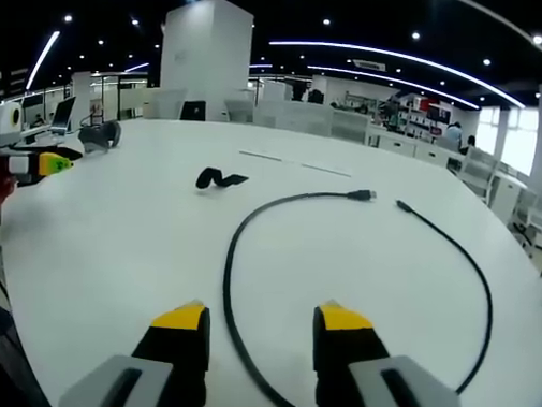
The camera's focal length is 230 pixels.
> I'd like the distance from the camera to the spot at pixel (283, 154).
62.4 cm
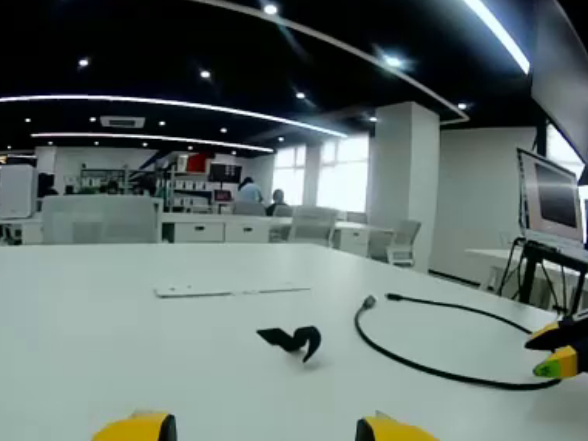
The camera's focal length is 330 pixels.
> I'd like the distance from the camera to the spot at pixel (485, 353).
35.6 cm
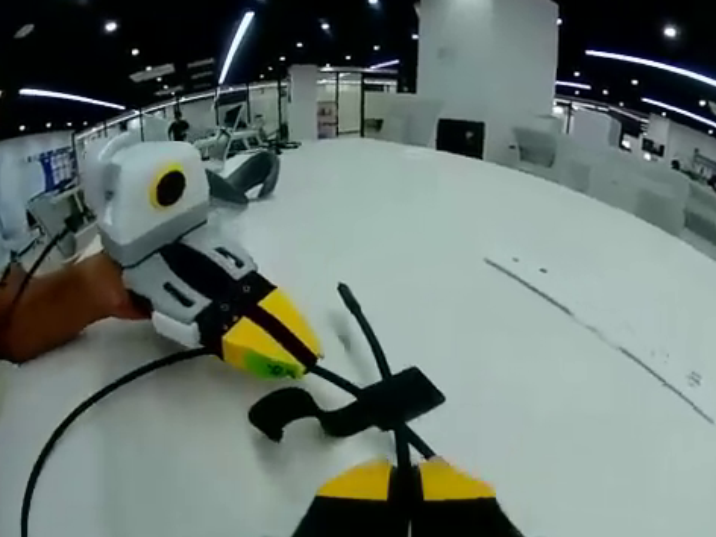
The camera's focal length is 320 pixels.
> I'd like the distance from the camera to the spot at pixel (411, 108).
144.9 cm
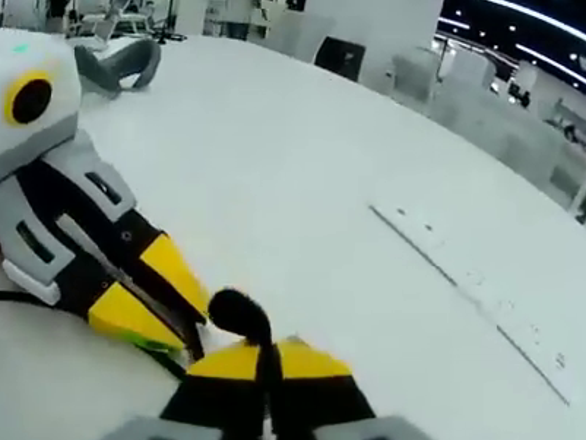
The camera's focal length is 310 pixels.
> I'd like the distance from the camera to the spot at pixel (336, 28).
251.9 cm
